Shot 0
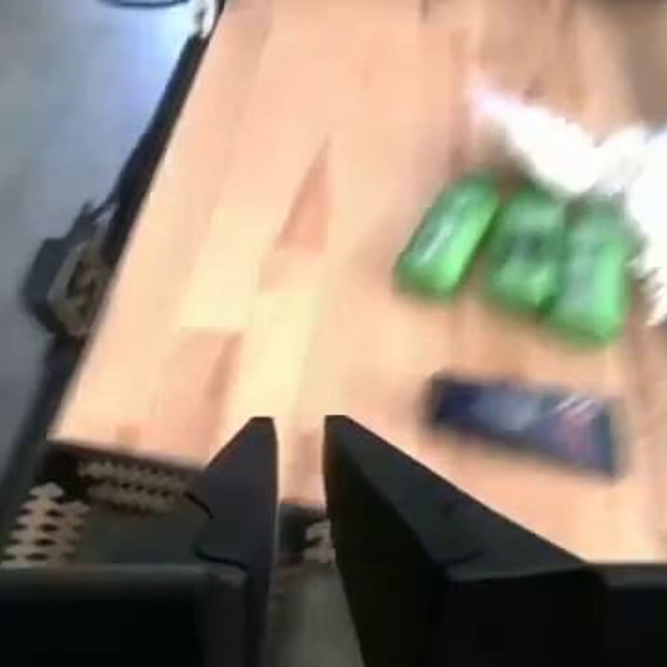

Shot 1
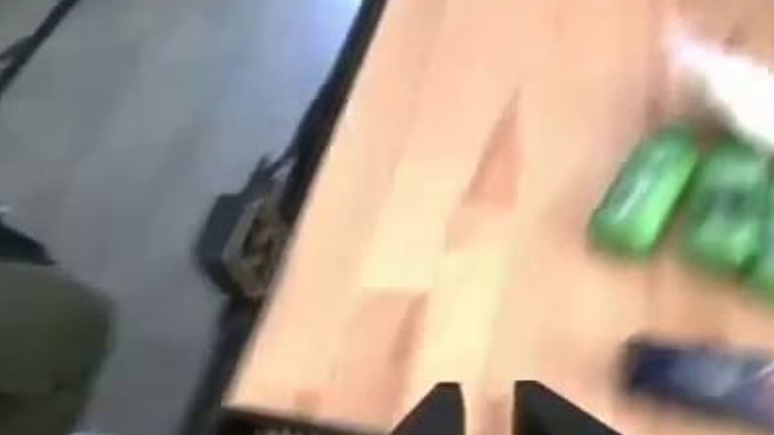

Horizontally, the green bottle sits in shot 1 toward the right.
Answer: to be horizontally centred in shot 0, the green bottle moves left.
